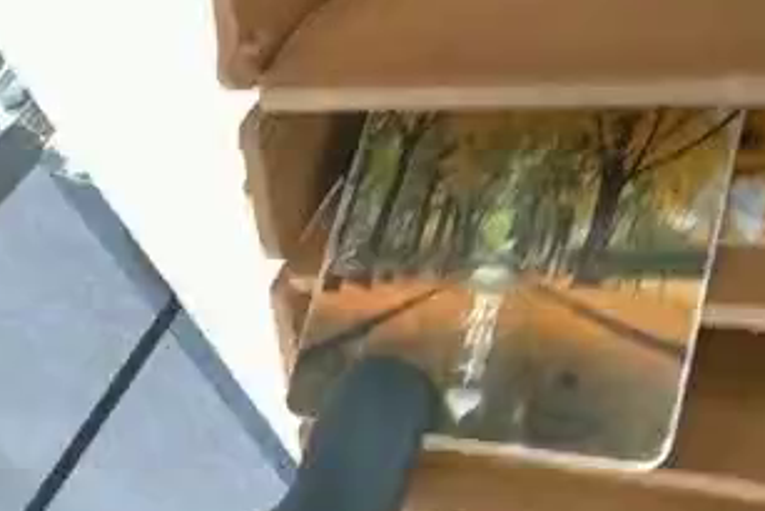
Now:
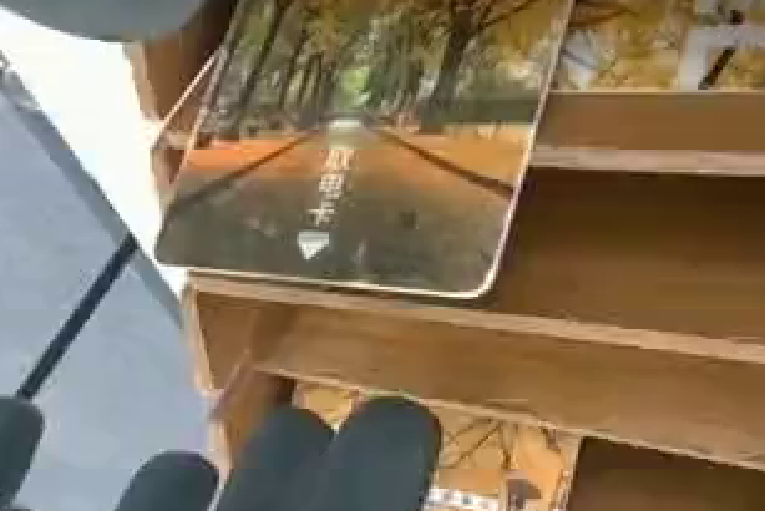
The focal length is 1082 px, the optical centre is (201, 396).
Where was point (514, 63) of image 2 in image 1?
[676, 212]
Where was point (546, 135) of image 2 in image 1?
[717, 291]
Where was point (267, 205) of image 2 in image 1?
[409, 357]
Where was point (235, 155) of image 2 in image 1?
[369, 302]
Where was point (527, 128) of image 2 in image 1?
[696, 285]
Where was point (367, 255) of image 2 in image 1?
[525, 419]
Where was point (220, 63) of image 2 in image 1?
[345, 198]
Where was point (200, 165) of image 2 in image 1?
[330, 311]
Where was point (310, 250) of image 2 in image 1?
[460, 409]
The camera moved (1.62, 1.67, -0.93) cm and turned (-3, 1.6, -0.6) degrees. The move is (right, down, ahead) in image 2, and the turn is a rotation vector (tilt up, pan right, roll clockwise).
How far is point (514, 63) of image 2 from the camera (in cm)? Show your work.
In image 1: (676, 212)
Lens distortion: small
Corrected for the turn = (676, 212) rotated by (3, -1.6, 0.6) degrees = (647, 161)
Shift in x = 647 - 514 = 133 px
Pixels from centre = 647 - 201 = 446 px
Depth = (focal length × move right - pixels from centre × move ahead) / shift = (1082 × 1.62 - 446 × (-0.93)) / 133 = (1752.84 - (-414.78)) / 133 = 2167.62 / 133 = 16.3 cm
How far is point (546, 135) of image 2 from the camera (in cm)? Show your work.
In image 1: (717, 291)
Lens distortion: small
Corrected for the turn = (717, 291) rotated by (3, -1.6, 0.6) degrees = (685, 240)
Shift in x = 685 - 546 = 139 px
Pixels from centre = 685 - 201 = 484 px
Depth = (focal length × move right - pixels from centre × move ahead) / shift = (1082 × 1.62 - 484 × (-0.93)) / 139 = (1752.84 - (-450.12)) / 139 = 2202.96 / 139 = 15.8 cm
